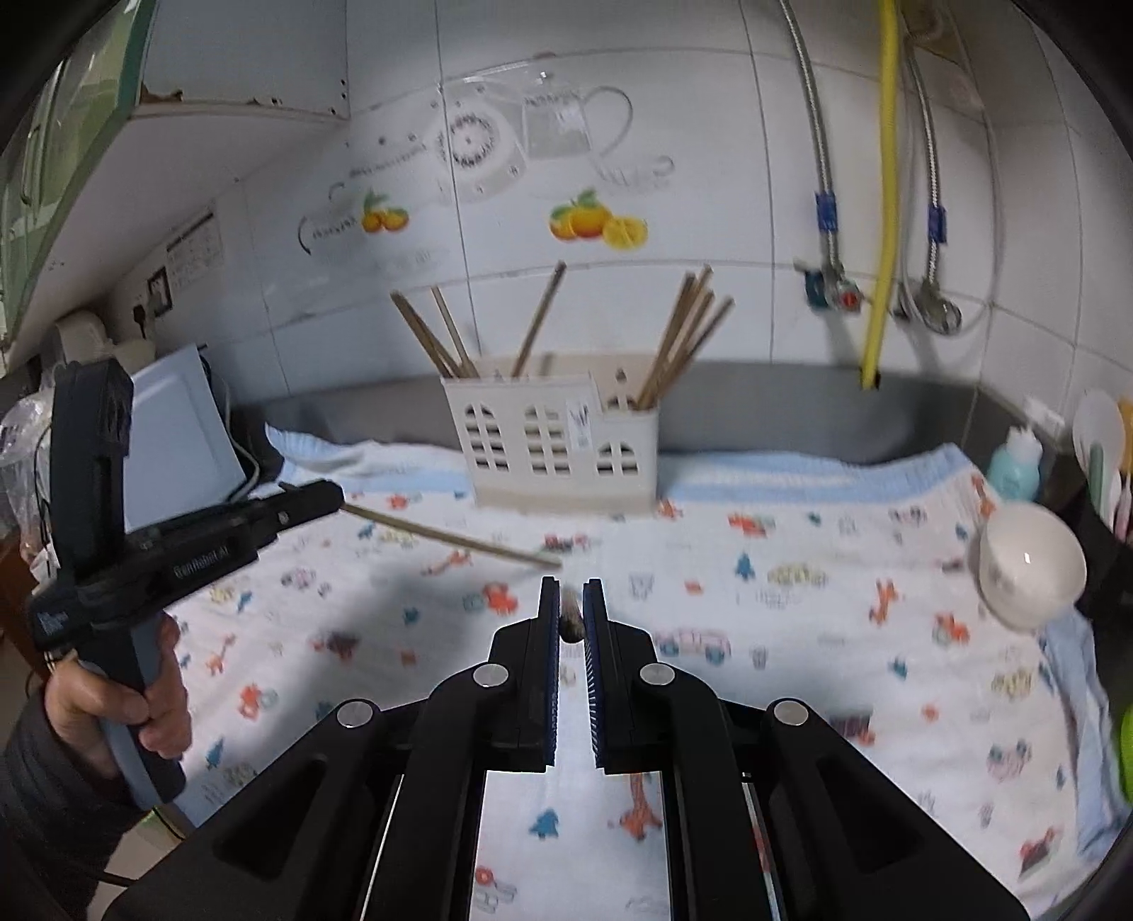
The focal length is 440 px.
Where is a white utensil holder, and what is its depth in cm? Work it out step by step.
Position in the image: (556, 439)
Opposite edges: (458, 433), (657, 435)
Size in the image = √((657 - 458)² + (435 - 433)²) = 199 px
Real size ≈ 18.6 cm
Distance from the camera = focal length · real size / size in the image = 440 · 18.6 / 199 = 41.1 cm
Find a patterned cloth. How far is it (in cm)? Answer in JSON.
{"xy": [823, 583], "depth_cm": 30.3}
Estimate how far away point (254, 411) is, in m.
0.566
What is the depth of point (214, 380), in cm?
51.3
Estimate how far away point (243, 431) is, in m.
0.585
